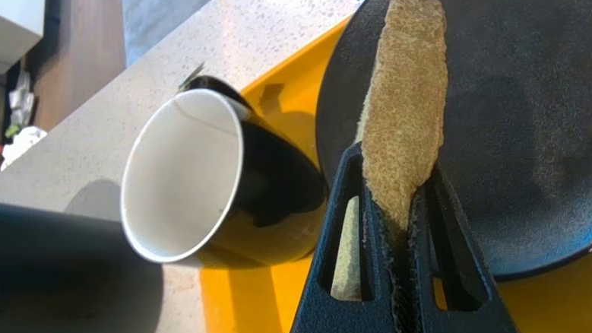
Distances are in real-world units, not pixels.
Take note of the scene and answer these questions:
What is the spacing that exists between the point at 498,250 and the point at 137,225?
0.619 feet

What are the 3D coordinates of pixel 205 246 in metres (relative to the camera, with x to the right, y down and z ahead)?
(-0.042, 0.038, 0.233)

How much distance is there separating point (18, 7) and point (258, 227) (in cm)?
277.4

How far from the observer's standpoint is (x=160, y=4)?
216.9cm

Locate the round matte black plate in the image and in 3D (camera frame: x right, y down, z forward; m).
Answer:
(580, 59), at (0.142, -0.053, 0.232)

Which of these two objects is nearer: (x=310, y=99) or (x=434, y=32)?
(x=434, y=32)

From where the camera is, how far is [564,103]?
0.756 ft

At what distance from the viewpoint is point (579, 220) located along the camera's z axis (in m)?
0.207

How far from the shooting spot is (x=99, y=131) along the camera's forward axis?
1.701ft

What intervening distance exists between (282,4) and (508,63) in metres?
0.206

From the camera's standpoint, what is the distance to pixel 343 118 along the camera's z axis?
0.304 metres

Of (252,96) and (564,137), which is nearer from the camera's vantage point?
(564,137)

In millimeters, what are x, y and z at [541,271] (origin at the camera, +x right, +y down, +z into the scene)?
(112, 48, 212)

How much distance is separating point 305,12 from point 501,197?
0.718 ft

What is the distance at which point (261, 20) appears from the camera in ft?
1.353

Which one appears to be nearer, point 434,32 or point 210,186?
point 434,32

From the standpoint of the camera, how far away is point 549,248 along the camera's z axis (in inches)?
8.33

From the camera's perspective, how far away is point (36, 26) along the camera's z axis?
2592 mm
